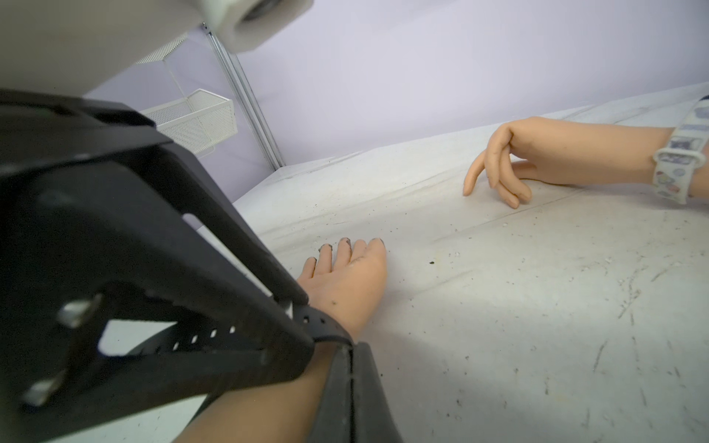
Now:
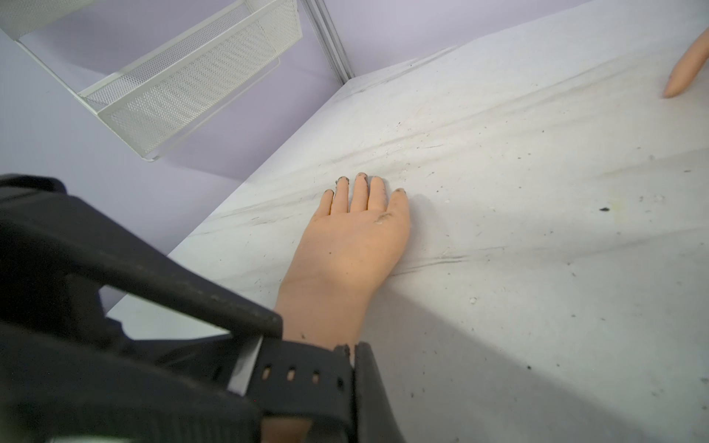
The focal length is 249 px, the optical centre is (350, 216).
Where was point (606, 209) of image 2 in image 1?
[432, 262]
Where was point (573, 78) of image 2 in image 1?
[425, 181]
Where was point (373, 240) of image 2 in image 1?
hidden
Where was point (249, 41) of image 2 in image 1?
[186, 133]
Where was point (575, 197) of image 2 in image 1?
[418, 256]
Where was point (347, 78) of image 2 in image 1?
[278, 166]
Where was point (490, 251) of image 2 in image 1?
hidden
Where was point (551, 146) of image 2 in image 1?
[409, 223]
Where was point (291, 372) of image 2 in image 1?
moved
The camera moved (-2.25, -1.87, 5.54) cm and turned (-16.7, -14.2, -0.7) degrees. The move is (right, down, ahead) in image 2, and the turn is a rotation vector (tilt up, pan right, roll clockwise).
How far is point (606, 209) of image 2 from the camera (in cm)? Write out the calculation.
In image 1: (432, 262)
Lens distortion: small
Without the rotation = (432, 262) rotated by (16.7, 14.2, 0.7) degrees = (507, 191)
Parallax in x = 507 - 606 = -99 px
Pixels from centre = 507 - 350 = 157 px
Depth = (focal length · move right - pixels from centre · move ahead) / parallax = (249 · (-2.25) - 157 · 5.54) / (-99) = (-560.25 - 869.78) / (-99) = -1430.03 / (-99) = 14.4 cm
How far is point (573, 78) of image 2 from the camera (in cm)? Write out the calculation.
In image 1: (425, 181)
Lens distortion: small, but non-square pixels can throw off triangulation
Depth by eye ≈ 23.3 cm
